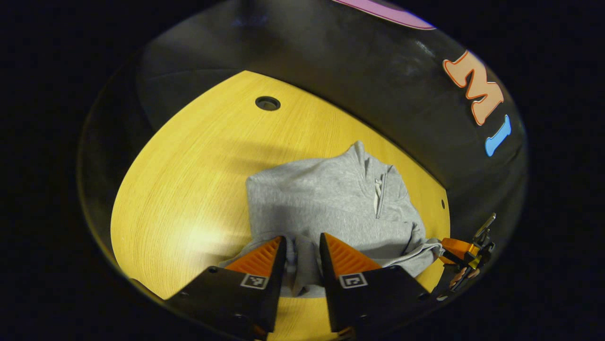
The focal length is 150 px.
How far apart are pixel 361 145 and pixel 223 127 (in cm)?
26.0

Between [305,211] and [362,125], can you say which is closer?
[305,211]

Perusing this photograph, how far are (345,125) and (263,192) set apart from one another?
0.877ft

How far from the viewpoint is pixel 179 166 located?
0.157m

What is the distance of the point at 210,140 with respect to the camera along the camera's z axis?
0.193 metres

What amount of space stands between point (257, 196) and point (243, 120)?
154 mm

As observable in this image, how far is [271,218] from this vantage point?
0.573 feet

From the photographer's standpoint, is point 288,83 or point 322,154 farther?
point 288,83

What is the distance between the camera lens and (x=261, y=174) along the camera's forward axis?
0.196 m

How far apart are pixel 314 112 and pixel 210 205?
28.9 cm

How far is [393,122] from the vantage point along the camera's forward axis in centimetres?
32.8

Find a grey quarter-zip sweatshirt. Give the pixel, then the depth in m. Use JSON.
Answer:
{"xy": [322, 204], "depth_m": 0.208}

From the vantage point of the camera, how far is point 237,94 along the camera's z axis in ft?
0.847

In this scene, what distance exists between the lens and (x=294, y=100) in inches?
12.26

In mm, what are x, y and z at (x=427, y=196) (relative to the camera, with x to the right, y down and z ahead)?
(426, 90, 381)

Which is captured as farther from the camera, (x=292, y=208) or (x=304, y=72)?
(x=304, y=72)

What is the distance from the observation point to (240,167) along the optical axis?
0.196 m

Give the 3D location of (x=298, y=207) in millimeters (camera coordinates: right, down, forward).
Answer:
(-5, 52, 194)
